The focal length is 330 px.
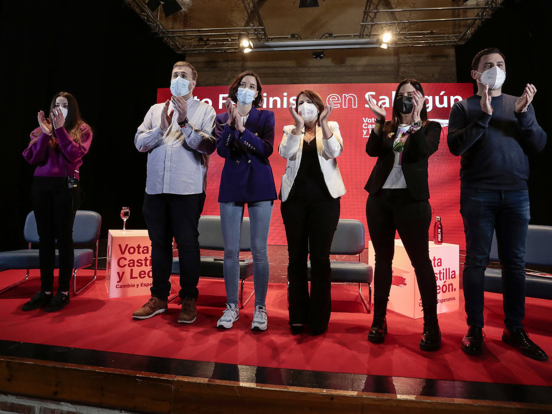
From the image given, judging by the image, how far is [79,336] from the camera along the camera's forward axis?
1946mm

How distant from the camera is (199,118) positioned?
2.32m

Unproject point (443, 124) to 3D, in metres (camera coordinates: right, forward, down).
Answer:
(1.09, 2.10, -0.54)

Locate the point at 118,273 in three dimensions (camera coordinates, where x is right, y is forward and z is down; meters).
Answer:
(-1.39, 2.94, 0.59)

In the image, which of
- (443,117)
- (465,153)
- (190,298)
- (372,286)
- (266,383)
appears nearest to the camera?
(266,383)

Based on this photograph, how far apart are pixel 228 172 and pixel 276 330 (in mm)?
1074

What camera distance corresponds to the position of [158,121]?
233 cm

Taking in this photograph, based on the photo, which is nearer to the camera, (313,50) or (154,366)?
(154,366)

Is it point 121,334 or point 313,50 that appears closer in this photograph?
point 121,334

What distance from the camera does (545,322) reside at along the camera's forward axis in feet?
7.76

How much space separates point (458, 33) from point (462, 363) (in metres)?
7.63

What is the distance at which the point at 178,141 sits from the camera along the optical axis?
89.7 inches

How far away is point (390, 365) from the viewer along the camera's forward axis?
62.9 inches

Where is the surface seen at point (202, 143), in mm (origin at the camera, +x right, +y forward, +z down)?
(-492, 2217, -425)

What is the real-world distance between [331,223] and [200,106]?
125 cm

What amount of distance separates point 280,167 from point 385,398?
17.3 ft

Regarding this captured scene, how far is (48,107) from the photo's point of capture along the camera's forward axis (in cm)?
499

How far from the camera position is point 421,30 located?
707cm

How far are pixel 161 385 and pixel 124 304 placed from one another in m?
1.57

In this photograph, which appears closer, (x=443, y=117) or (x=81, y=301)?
(x=81, y=301)

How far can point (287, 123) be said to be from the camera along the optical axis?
249 inches

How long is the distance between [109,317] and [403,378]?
6.54 feet

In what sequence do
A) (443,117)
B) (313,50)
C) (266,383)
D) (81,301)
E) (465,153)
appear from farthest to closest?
(313,50) → (443,117) → (81,301) → (465,153) → (266,383)
